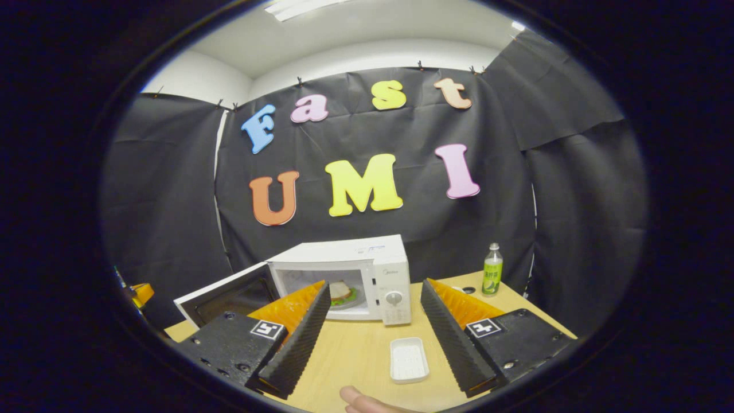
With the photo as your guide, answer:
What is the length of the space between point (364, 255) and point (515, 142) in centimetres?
101.2

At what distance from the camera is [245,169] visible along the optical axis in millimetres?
896

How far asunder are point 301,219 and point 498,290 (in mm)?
953

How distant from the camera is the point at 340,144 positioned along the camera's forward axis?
2.905ft

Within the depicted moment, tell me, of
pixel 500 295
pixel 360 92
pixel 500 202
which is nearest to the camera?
pixel 500 295

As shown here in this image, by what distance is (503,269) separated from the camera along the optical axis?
717 millimetres

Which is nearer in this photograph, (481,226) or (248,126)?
(481,226)

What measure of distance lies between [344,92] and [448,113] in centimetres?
61.4

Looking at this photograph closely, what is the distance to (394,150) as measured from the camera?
0.853m

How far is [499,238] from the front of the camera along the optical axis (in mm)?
732

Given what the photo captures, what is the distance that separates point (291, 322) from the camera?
3.04 inches

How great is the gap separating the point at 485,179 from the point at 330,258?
2.610ft

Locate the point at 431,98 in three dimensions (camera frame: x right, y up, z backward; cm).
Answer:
(34.5, 70.7, -79.4)

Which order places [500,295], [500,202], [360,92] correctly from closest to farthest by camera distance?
[500,295] < [500,202] < [360,92]

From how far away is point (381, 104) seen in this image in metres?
0.845

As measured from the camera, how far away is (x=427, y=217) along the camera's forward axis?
81.2 cm

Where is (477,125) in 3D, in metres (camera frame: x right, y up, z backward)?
(0.567, 0.503, -0.732)

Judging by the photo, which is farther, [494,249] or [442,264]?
[442,264]

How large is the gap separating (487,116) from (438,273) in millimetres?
1005

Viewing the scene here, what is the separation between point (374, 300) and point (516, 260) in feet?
2.671

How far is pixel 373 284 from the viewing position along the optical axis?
44.5 centimetres

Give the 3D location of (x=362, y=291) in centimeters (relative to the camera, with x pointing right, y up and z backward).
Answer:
(-2.6, -33.6, -60.0)

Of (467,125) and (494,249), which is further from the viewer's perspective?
(467,125)
